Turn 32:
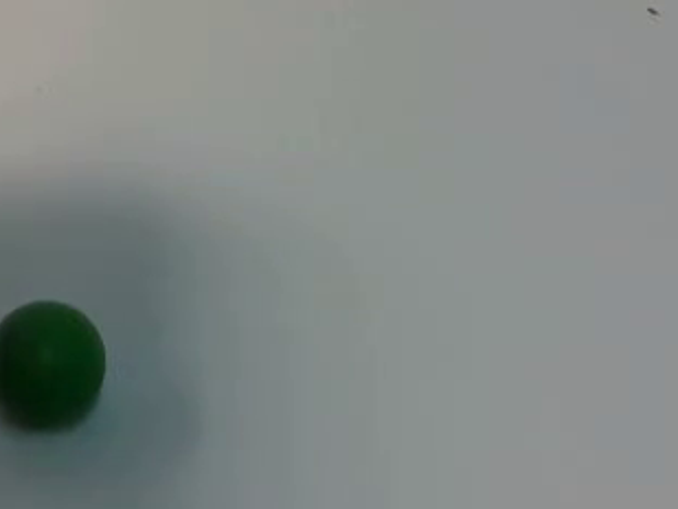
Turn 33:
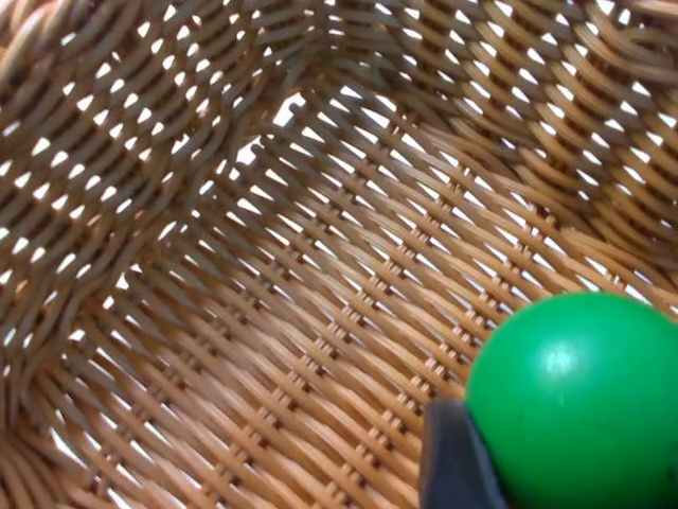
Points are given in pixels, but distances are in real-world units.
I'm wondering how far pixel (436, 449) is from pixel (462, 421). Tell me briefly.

Straight line: 1.1 cm.

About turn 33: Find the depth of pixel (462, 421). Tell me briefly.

Close to 10.7 cm.

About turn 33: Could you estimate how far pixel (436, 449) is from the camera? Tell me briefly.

About 9.8 cm from the camera.

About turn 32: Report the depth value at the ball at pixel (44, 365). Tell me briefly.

About 46.1 cm from the camera.

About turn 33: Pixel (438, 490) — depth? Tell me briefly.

Pixel (438, 490) sits about 8.8 cm away.

